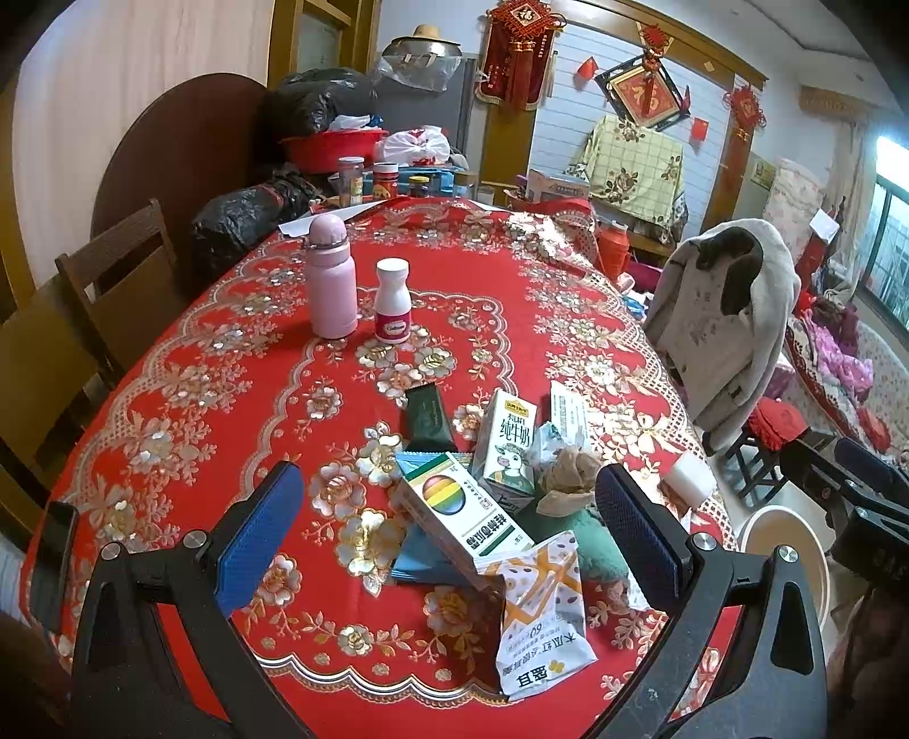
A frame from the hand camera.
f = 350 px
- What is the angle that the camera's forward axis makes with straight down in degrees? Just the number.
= 50
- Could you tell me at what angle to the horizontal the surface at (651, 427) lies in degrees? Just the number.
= 0
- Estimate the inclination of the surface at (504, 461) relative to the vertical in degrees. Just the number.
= 78
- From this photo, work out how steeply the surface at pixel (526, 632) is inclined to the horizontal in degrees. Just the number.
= 51
